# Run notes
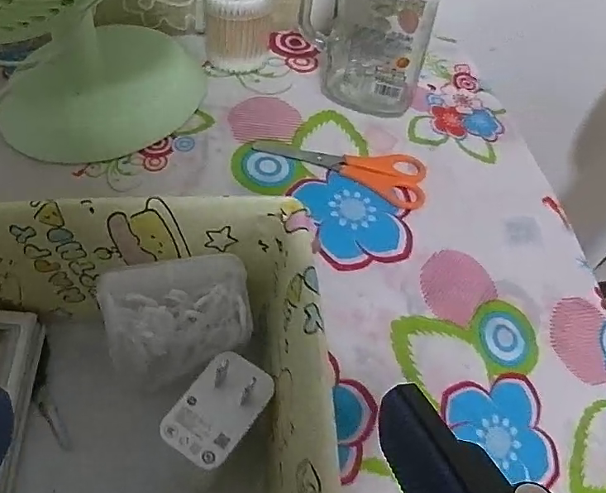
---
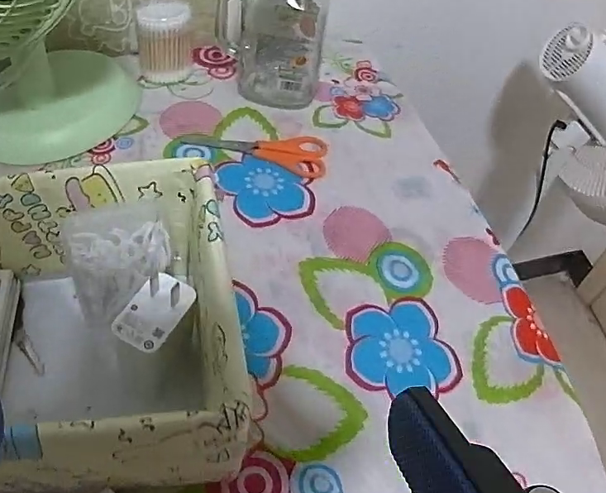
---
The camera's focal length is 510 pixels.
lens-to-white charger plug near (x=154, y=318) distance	9.7 inches
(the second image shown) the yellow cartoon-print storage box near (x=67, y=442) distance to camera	6.6 inches
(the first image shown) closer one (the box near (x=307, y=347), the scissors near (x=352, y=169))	the box
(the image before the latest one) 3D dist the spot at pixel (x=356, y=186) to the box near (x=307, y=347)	7.9 inches
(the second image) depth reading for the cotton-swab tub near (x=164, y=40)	17.6 inches
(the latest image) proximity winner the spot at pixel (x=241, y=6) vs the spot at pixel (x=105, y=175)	the spot at pixel (x=105, y=175)
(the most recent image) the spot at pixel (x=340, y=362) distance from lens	12.5 inches
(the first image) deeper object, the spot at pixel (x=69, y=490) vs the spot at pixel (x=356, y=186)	the spot at pixel (x=356, y=186)
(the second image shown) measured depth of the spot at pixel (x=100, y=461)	7.4 inches
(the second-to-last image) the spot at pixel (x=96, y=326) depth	10.0 inches
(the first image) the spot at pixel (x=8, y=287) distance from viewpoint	8.6 inches
